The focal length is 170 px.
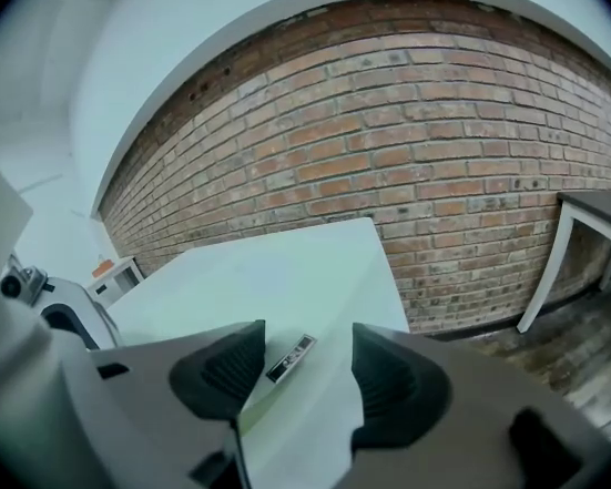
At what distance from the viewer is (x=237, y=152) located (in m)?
0.55

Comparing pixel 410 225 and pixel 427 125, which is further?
pixel 410 225

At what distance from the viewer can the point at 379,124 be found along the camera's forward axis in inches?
15.65

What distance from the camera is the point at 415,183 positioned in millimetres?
442

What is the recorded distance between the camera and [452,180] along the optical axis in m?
0.40

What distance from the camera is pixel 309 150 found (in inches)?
19.20

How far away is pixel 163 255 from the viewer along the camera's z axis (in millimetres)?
1033

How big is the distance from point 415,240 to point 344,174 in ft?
1.09

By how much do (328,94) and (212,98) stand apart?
45.3 centimetres

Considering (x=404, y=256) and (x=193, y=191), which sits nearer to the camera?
(x=404, y=256)

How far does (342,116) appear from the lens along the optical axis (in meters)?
0.42

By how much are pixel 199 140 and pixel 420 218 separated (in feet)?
2.97

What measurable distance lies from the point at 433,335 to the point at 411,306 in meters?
0.28

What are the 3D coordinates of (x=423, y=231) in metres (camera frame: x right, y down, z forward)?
(0.400, -0.044, 0.499)

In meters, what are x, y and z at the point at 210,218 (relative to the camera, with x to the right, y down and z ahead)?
(-0.456, -0.121, 0.733)

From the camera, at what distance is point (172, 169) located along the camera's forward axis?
0.67m

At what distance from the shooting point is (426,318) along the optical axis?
2.144ft

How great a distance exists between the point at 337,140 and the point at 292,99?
200 millimetres

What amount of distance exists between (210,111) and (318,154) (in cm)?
48.0

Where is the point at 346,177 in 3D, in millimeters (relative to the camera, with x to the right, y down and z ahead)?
(129, -210, 497)

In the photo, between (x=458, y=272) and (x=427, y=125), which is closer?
(x=427, y=125)

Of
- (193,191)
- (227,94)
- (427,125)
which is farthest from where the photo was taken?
(193,191)

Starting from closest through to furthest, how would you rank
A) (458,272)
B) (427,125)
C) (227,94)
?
(427,125) < (227,94) < (458,272)
